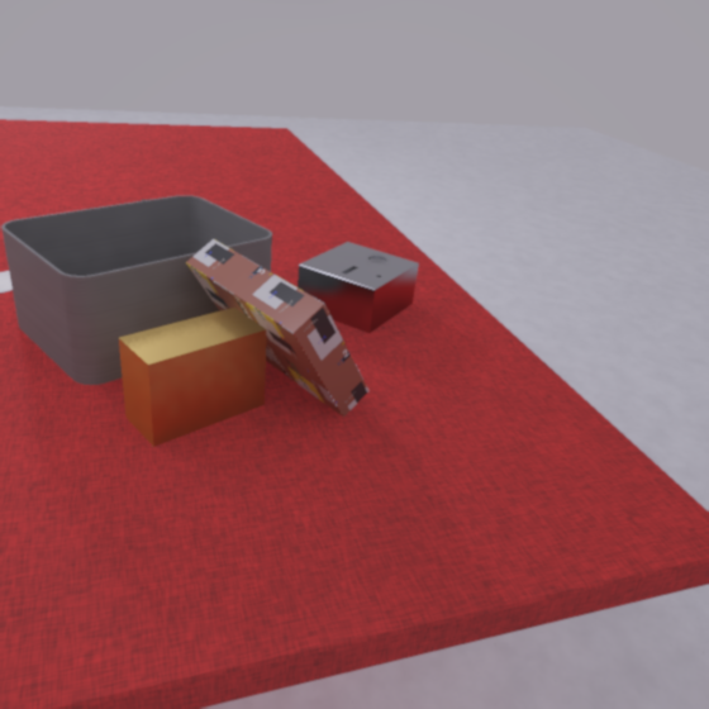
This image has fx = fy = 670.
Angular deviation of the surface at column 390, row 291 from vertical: 0 degrees
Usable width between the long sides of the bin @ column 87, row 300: 161 mm
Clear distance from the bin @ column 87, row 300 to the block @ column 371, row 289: 52 mm
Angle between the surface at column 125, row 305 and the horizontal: 90 degrees
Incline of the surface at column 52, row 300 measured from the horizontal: 90 degrees
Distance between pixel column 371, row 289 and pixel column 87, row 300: 293 mm
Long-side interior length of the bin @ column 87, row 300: 216 mm
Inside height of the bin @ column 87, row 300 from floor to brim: 104 mm
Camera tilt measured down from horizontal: 29 degrees
